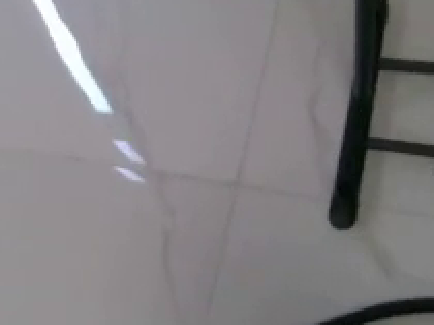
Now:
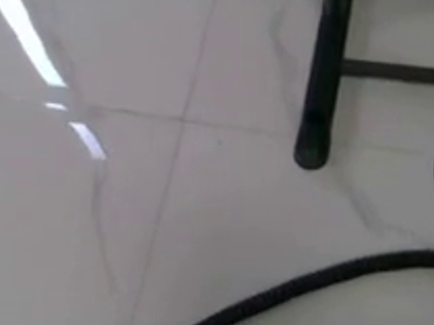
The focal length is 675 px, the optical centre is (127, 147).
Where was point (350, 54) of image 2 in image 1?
[375, 132]
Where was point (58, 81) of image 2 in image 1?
[129, 148]
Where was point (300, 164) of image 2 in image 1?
[333, 224]
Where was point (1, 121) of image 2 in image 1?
[84, 182]
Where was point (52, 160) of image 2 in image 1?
[129, 217]
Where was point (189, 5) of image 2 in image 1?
[239, 85]
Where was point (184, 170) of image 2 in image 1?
[238, 228]
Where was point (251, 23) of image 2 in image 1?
[292, 102]
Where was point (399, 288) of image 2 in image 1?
out of view
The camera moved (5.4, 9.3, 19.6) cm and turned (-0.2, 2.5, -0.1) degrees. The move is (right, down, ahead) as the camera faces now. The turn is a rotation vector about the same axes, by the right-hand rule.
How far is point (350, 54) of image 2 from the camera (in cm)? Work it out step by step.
Match in image 1: (375, 132)
Lens distortion: small
Corrected for the turn = (375, 132) rotated by (0.2, -2.5, 0.1) degrees = (342, 130)
Disparity in y = 130 − 54 = 76 px
Pixels from centre = 130 − 147 = -17 px
Depth = (focal length × move down − pixels from centre × move ahead) / disparity = (675 × 9.3 − (-17) × 19.6) / 76 = (6277.5 − (-333.2)) / 76 = 6610.7 / 76 = 87.0 cm
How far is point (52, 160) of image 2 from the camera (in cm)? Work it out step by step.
Match in image 1: (129, 217)
Lens distortion: small
Corrected for the turn = (129, 217) rotated by (0.2, -2.5, 0.1) degrees = (99, 215)
Disparity in y = 215 − 160 = 55 px
Pixels from centre = 215 − 147 = 68 px
Depth = (focal length × move down − pixels from centre × move ahead) / disparity = (675 × 9.3 − 68 × 19.6) / 55 = (6277.5 − 1332.8) / 55 = 4944.7 / 55 = 89.9 cm
